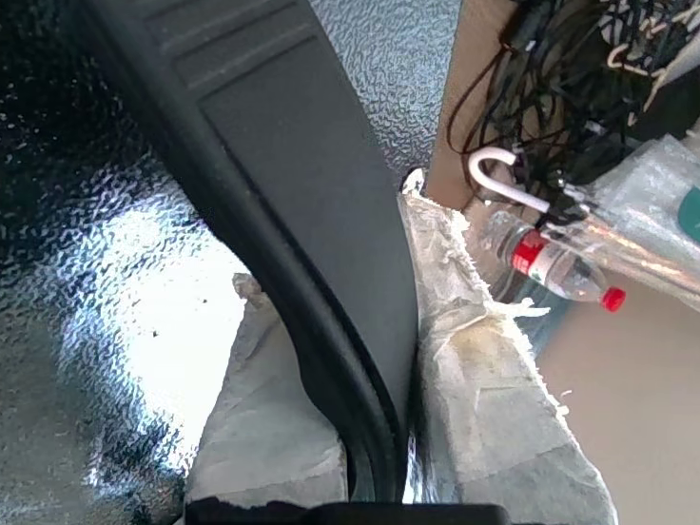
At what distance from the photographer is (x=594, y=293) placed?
84.4cm

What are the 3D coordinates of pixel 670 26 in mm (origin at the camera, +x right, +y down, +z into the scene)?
(424, -313, 831)

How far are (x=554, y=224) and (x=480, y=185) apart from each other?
0.114 meters

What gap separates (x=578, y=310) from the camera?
95.2 cm

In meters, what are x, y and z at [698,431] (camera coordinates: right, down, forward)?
(0.452, 0.220, 0.831)

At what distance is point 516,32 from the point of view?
0.703 metres

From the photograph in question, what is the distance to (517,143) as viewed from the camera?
824 millimetres

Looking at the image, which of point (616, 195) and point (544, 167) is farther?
point (544, 167)

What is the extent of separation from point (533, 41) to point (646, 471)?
58.2 centimetres

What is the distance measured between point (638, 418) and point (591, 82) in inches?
18.30

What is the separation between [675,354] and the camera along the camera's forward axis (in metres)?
0.864

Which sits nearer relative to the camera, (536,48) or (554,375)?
(536,48)

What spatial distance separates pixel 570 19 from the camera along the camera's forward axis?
764 mm

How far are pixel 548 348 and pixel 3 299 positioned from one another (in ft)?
2.897

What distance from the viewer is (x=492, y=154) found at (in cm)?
77.1

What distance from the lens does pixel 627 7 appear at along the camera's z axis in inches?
30.76
